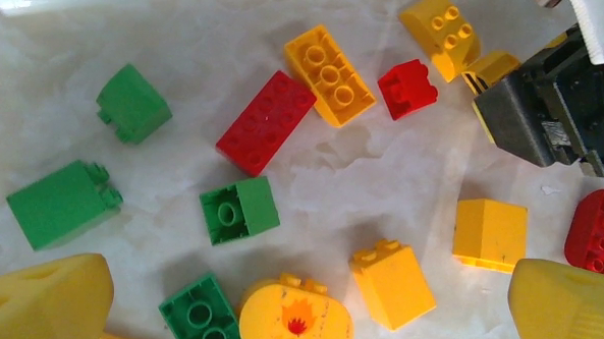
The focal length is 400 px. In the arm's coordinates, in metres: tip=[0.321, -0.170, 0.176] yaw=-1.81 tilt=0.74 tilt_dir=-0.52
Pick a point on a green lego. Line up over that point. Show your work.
Green lego: pixel (131, 103)
Spot straight below the gripper: (244, 250)
Gap right in the picture: about -0.070 m
Gap up in the picture: about 0.080 m
Picture right, in the arm's axes = (cos(yaw), sin(yaw)) = (cos(-1.81), sin(-1.81)) = (-0.237, -0.972)
Picture up, in the arm's axes = (-sin(yaw), cos(yaw)) = (0.972, -0.237)
Move = gap right * picture right + gap up * picture up = -0.070 * (-0.237, -0.972) + 0.080 * (0.972, -0.237) = (0.094, 0.049) m
New position = tip + move = (0.321, -0.170) + (0.094, 0.049) = (0.415, -0.121) m
Length of the move = sqrt(0.094^2 + 0.049^2) = 0.106 m
Lined up already (within 0.02 m)? 0.106 >= 0.02, so no
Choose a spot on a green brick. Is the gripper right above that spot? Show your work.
Green brick: pixel (74, 199)
Spot straight below the gripper: (244, 250)
Gap right in the picture: about -0.092 m
Gap up in the picture: about 0.026 m
Picture right, in the arm's axes = (cos(yaw), sin(yaw)) = (cos(-1.81), sin(-1.81)) = (-0.237, -0.972)
Picture up, in the arm's axes = (-sin(yaw), cos(yaw)) = (0.972, -0.237)
Move = gap right * picture right + gap up * picture up = -0.092 * (-0.237, -0.972) + 0.026 * (0.972, -0.237) = (0.047, 0.083) m
New position = tip + move = (0.321, -0.170) + (0.047, 0.083) = (0.368, -0.087) m
Length of the move = sqrt(0.047^2 + 0.083^2) = 0.095 m
Lined up (within 0.02 m)? 0.095 >= 0.02, so no
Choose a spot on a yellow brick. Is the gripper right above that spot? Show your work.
Yellow brick: pixel (387, 271)
Spot straight below the gripper: (244, 250)
Gap right in the picture: about 0.079 m
Gap up in the picture: about -0.011 m
Picture right, in the arm's axes = (cos(yaw), sin(yaw)) = (cos(-1.81), sin(-1.81)) = (-0.237, -0.972)
Picture up, in the arm's axes = (-sin(yaw), cos(yaw)) = (0.972, -0.237)
Move = gap right * picture right + gap up * picture up = 0.079 * (-0.237, -0.972) + (-0.011) * (0.972, -0.237) = (-0.029, -0.074) m
New position = tip + move = (0.321, -0.170) + (-0.029, -0.074) = (0.292, -0.244) m
Length of the move = sqrt((-0.029)^2 + (-0.074)^2) = 0.079 m
Lined up (within 0.02 m)? 0.079 >= 0.02, so no
